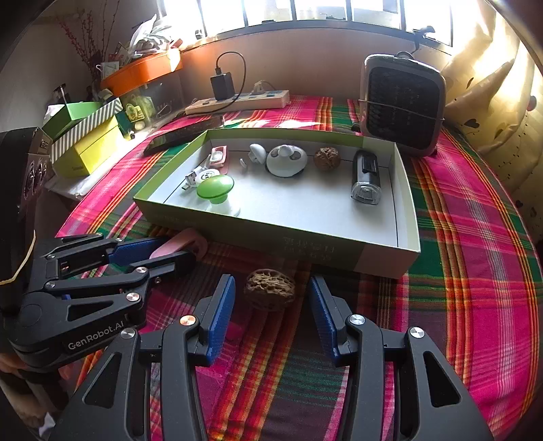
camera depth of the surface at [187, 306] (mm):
137
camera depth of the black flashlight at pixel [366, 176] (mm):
171
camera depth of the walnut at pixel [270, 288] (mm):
112
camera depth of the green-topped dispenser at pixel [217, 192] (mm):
162
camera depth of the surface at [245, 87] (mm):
512
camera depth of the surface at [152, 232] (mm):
191
